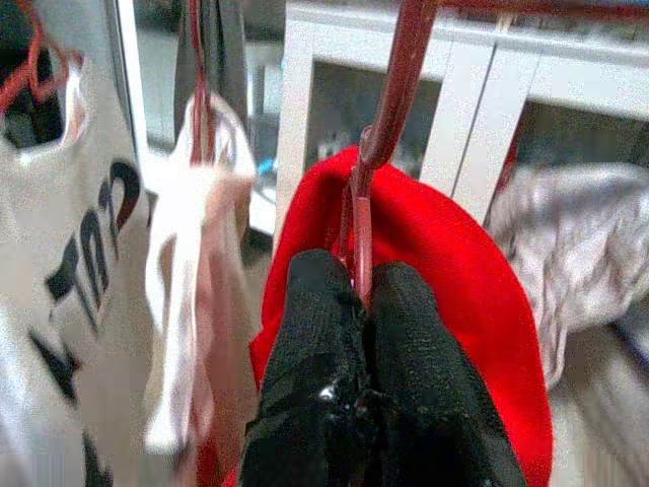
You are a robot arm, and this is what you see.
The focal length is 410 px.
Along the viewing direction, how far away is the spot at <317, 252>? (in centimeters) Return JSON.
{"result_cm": 9.0}
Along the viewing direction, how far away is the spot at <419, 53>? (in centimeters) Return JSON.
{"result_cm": 6.4}
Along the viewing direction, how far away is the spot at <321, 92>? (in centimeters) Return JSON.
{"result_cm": 80.4}
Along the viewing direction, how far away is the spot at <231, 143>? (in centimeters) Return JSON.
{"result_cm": 31.3}
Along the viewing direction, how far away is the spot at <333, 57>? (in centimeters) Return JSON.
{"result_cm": 73.5}
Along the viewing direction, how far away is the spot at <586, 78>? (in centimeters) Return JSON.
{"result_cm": 56.8}
